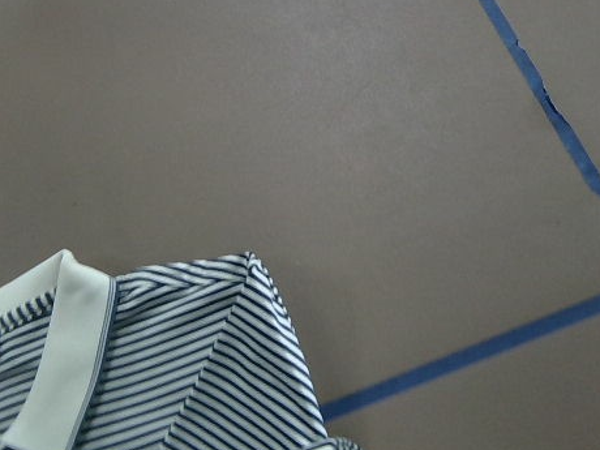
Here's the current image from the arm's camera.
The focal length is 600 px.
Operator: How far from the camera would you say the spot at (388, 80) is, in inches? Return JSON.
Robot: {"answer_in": 16.6}
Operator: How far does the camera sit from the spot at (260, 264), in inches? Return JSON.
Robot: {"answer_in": 14.9}
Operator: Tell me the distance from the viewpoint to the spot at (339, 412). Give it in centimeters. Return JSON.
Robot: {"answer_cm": 36.5}
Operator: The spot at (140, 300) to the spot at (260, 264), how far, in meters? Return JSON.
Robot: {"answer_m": 0.081}
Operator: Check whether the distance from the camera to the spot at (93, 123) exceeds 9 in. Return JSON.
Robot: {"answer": true}
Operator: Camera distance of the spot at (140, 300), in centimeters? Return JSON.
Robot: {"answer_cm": 38.3}
